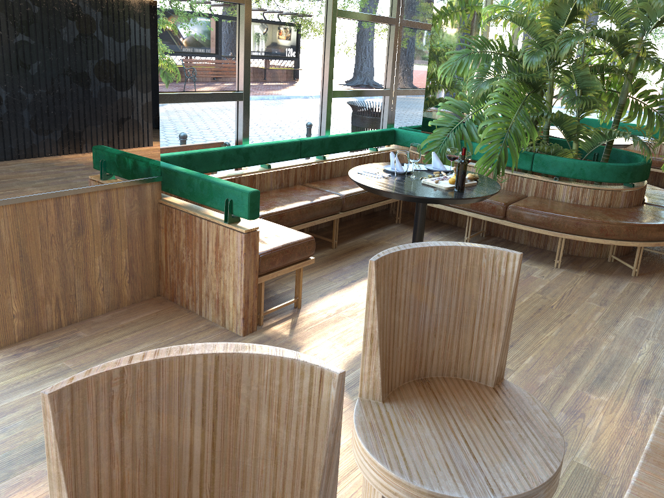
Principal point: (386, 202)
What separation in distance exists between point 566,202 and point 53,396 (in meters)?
4.63

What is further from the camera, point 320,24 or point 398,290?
point 320,24

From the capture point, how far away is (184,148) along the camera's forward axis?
4.11 m

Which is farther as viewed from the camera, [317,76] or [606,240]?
[317,76]

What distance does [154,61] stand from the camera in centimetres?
330

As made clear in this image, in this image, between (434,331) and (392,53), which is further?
(392,53)

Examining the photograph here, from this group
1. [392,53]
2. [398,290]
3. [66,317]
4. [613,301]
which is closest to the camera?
[398,290]

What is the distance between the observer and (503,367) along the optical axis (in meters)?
1.70

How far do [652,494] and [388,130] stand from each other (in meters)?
5.10

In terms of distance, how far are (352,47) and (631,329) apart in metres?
3.39

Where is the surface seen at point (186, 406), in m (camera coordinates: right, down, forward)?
(-0.34, 0.35, 0.99)

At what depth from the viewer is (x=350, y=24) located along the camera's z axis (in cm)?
527

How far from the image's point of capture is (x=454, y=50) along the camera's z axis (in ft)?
18.3

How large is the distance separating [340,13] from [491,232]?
95.6 inches

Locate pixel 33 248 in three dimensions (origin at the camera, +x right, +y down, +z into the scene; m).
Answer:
(-1.83, 0.23, 2.97)

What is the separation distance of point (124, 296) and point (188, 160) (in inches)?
38.8

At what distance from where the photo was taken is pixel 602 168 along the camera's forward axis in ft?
16.0

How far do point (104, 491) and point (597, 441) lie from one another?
89.6 inches

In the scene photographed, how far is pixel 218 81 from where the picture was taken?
4226 mm

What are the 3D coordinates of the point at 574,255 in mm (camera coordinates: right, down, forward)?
(1656, 467, 5088)

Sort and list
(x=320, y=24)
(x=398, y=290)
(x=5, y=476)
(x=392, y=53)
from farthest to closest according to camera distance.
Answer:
(x=392, y=53), (x=320, y=24), (x=5, y=476), (x=398, y=290)

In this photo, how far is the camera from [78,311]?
128 inches

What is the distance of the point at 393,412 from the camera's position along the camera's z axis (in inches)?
60.0
